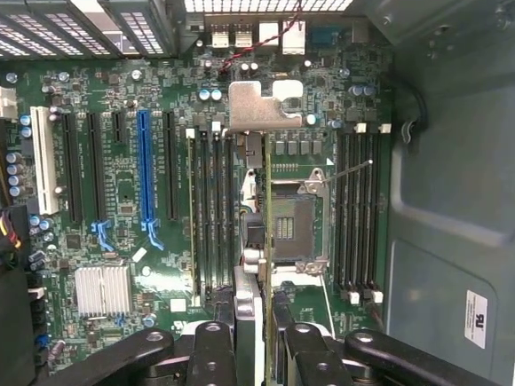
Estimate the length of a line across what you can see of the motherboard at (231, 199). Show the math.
Actual span ~ 30.5 cm
Edge pixels: (30, 217), (388, 186)
Apparent span = sqrt((388 - 30)**2 + (217 - 186)**2) = 359 px
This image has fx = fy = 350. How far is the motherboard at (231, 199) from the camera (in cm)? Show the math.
Depth = focal length * actual span / apparent span = 350 * 30.5 / 359 = 29.7 cm
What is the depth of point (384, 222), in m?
0.306
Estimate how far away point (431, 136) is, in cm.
24.7
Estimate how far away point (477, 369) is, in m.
0.204
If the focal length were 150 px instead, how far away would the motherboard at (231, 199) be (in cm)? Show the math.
Depth = focal length * actual span / apparent span = 150 * 30.5 / 359 = 12.7 cm
